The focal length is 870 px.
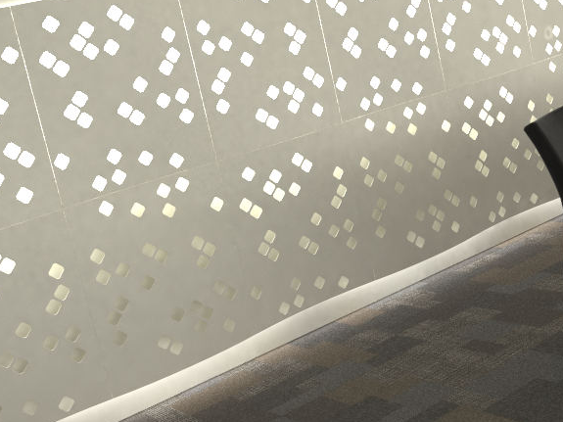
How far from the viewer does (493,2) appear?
3.90 meters

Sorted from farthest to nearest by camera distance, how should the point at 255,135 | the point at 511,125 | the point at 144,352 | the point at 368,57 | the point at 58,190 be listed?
the point at 511,125
the point at 368,57
the point at 255,135
the point at 144,352
the point at 58,190

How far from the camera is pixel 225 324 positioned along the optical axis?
319cm

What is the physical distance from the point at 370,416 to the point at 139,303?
857 millimetres

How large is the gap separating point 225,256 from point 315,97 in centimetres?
71

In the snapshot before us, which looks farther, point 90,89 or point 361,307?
point 361,307

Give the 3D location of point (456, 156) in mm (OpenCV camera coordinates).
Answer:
(756, -238, 3779)

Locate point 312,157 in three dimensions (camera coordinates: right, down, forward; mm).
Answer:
(118, -205, 3303)

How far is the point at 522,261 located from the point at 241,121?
140 cm

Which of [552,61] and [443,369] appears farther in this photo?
[552,61]

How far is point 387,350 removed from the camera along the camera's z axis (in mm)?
3058

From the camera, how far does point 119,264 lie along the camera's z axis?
2.93 meters

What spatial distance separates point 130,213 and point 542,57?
7.35ft

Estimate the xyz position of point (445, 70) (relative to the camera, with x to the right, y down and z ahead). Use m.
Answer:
(0.70, -0.60, 3.72)

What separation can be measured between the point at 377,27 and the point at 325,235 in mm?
870

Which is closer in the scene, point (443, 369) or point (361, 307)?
point (443, 369)

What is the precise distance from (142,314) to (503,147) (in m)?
1.91

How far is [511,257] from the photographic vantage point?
149 inches

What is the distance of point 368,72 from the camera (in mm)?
3490

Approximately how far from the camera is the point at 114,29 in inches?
111

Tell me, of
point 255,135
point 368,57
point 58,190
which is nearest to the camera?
point 58,190

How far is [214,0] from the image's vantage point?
3062 mm

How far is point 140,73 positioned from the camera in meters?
2.89
